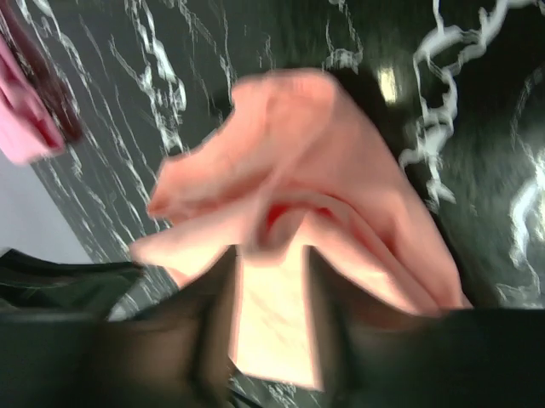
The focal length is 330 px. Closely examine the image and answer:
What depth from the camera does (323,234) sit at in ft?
0.593

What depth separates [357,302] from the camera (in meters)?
0.082

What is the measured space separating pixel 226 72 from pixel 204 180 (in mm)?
93

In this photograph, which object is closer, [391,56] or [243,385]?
[391,56]

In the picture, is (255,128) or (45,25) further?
(45,25)

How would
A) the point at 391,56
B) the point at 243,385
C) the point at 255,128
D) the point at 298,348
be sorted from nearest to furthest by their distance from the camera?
the point at 391,56
the point at 255,128
the point at 298,348
the point at 243,385

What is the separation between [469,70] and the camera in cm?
13.6

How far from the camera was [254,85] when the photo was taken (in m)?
0.196

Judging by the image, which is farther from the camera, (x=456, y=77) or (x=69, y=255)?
(x=69, y=255)

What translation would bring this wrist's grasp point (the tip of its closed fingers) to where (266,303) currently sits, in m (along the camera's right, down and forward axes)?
(-0.006, 0.058, 0.121)

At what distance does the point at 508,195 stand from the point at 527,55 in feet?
0.200

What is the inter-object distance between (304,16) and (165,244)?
18.6cm

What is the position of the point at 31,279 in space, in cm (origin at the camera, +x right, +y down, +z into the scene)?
(-20.9, 6.1, 28.2)

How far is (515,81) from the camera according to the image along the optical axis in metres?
0.129

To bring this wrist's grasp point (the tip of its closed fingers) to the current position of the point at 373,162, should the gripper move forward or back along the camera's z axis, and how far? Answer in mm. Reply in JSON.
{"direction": "forward", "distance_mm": 24}

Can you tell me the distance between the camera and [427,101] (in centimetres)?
15.3

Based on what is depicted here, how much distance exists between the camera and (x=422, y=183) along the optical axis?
0.175 meters

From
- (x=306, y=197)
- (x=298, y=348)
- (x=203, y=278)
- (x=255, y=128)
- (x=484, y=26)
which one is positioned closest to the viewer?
(x=203, y=278)

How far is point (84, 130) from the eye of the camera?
39.5 centimetres

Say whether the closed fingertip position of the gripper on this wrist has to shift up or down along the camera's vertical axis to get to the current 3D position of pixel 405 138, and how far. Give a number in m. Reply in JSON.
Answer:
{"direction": "up", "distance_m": 0.055}

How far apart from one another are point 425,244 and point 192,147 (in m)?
0.195

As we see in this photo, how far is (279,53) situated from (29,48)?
345 millimetres

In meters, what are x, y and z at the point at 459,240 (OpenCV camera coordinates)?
(0.099, 0.018, 0.179)

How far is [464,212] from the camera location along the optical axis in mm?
170

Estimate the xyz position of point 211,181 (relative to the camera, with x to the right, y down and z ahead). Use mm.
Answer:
(-52, -21, 269)

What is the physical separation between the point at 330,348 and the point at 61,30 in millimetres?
374

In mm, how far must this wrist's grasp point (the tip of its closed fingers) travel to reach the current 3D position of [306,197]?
46
